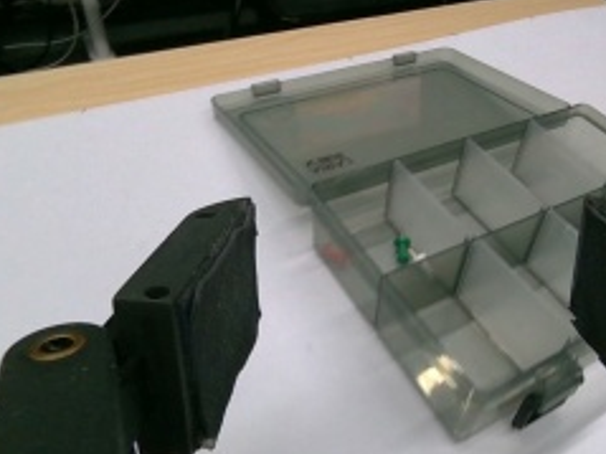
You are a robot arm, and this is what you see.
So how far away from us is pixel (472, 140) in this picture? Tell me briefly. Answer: Roughly 299 millimetres from the viewpoint.
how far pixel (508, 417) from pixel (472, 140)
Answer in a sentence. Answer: The distance is about 152 millimetres.
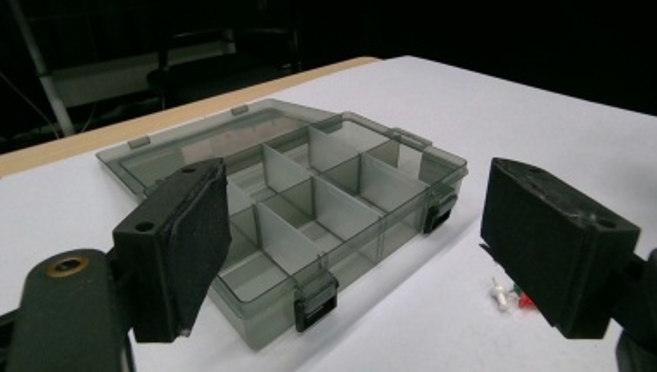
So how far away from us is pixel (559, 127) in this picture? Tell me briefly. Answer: Roughly 429 millimetres from the viewpoint.
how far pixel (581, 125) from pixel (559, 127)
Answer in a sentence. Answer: The distance is about 30 millimetres.
